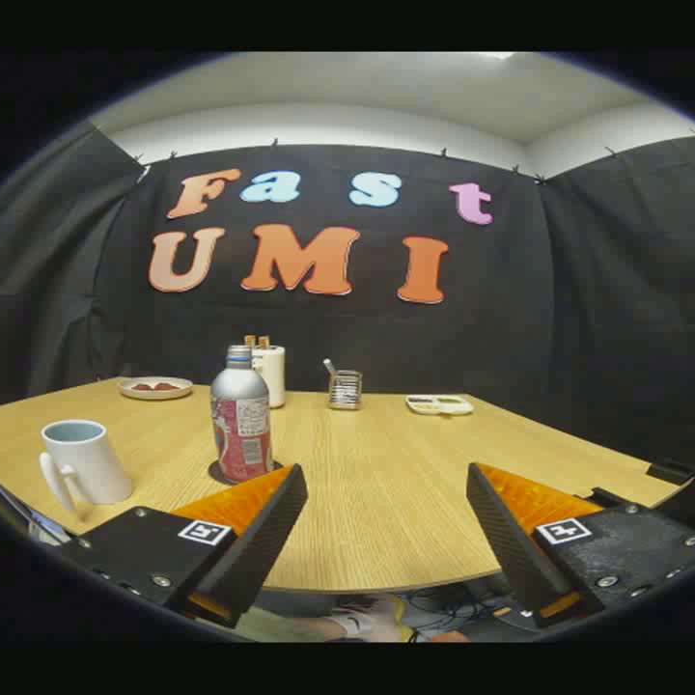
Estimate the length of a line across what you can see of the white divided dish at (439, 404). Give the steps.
True span ≈ 17.7 cm
Edge pixels: (406, 405), (472, 405)
Apparent span = 472 - 406 = 66 px
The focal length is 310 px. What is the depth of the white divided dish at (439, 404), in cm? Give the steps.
Depth = focal length * true span / apparent span = 310 * 17.7 / 66 = 83.1 cm
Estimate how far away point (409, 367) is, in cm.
99.8
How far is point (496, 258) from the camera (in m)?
1.04
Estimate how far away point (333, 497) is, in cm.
31.5
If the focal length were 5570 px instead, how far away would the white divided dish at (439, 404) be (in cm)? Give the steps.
Depth = focal length * true span / apparent span = 5570 * 17.7 / 66 = 1493.8 cm
